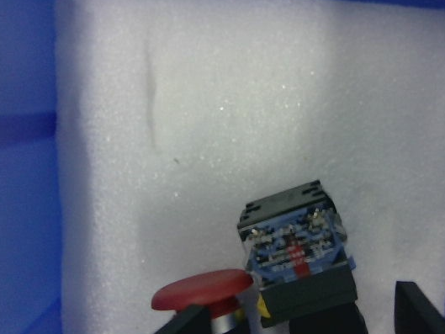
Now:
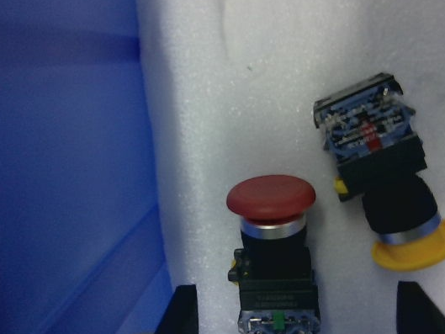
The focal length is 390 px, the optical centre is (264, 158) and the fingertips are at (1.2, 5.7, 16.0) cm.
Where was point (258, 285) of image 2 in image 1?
out of view
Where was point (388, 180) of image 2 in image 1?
[315, 309]
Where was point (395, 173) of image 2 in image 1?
[323, 303]
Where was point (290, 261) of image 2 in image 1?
out of view
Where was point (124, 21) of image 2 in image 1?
[39, 94]
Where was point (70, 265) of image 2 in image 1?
out of view
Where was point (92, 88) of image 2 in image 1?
out of view
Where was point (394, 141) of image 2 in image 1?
[324, 268]
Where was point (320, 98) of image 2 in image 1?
[251, 201]
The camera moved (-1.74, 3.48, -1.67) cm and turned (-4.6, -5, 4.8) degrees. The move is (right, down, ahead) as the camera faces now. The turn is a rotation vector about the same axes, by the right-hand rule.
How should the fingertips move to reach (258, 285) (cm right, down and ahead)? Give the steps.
In image 1: out of view, so can't triangulate
Estimated depth ≈ 18.8 cm
Right of the camera = (x − centre x) × depth / focal length = (258 − 264) × 18.8 / 390 = -0.3 cm
Down from the camera = (y − centre y) × depth / focal length = (285 − 158) × 18.8 / 390 = 6.1 cm
From the fingertips = (right, down, depth) − fingertips = (-0.3, 6.1, 18.8) − (1.2, 5.7, 16.0) = (-1.5, 0.4, 2.8) cm
Would closing now pinch that exact spot? no
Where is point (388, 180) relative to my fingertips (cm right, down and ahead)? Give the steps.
In image 1: (315, 309)
Lens distortion: small
Without the rotation = (315, 309) rotated by (4.6, 5, -4.8) degrees = (359, 270)
Parallax in y = 270 − 180 = 90 px
Pixels from centre = 270 − 158 = 112 px
Depth = (focal length × move down − pixels from centre × move ahead) / parallax = (390 × 3.48 − 112 × (-1.67)) / 90 = (1357.2 − (-187.04)) / 90 = 1544.24 / 90 = 17.2 cm
Right of the camera = (x − centre x) × depth / focal length = (388 − 264) × 17.2 / 390 = 5.5 cm
Down from the camera = (y − centre y) × depth / focal length = (180 − 158) × 17.2 / 390 = 1.0 cm
From the fingertips = (right, down, depth) − fingertips = (5.5, 1.0, 17.2) − (1.2, 5.7, 16.0) = (4.3, -4.7, 1.2) cm
Would closing now pinch that exact spot? no
